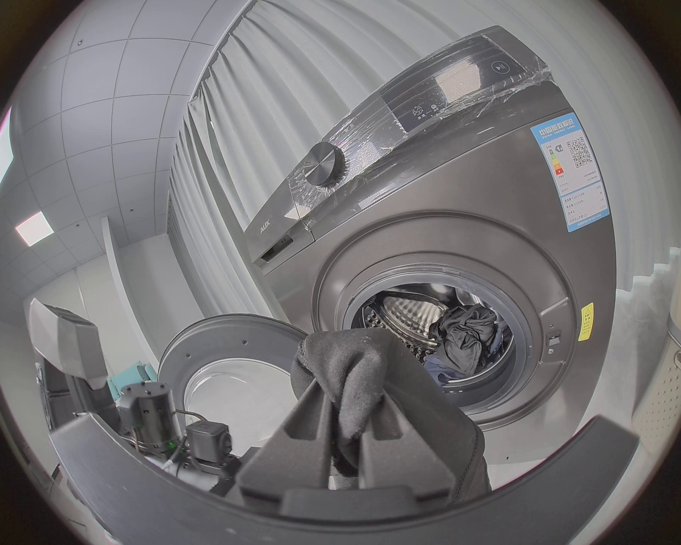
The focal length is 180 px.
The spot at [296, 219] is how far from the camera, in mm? 287 millimetres
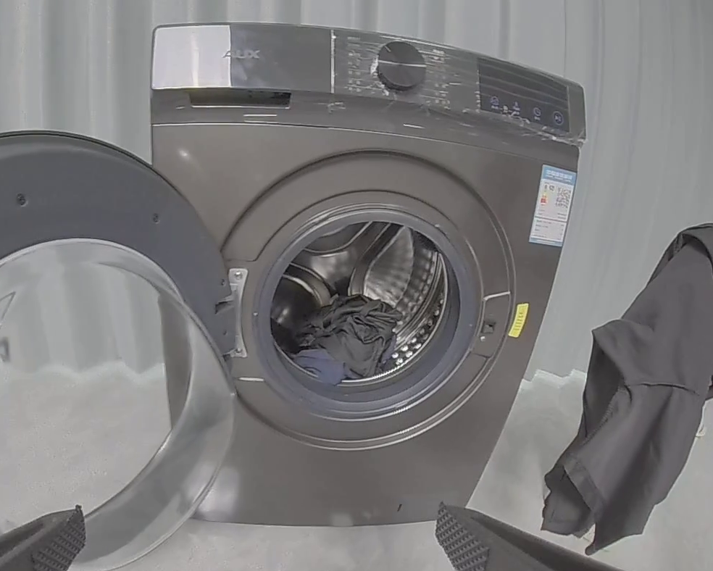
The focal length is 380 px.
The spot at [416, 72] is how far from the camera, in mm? 433 millimetres
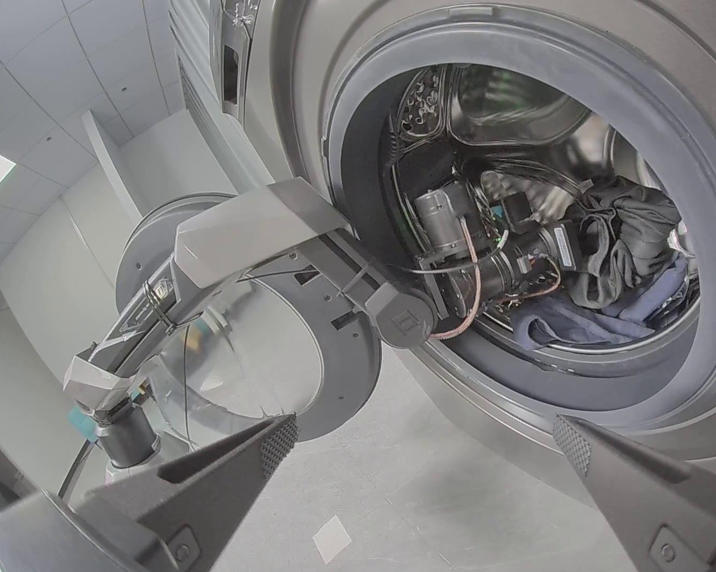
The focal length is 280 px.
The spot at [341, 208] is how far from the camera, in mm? 268 millimetres
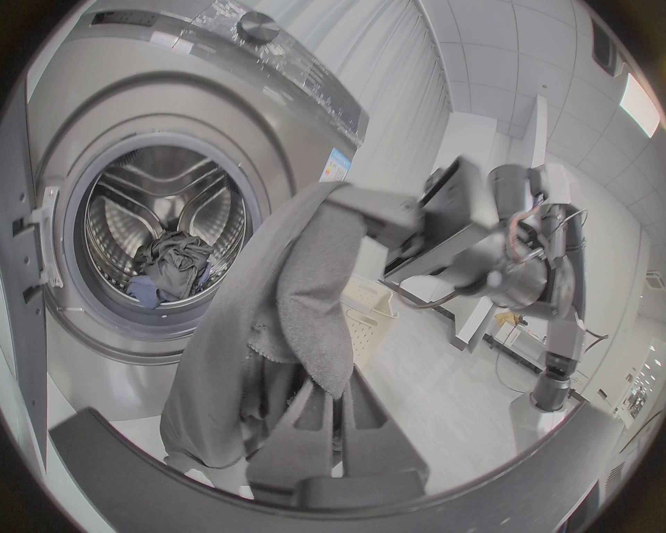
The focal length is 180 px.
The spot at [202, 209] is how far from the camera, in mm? 434 millimetres
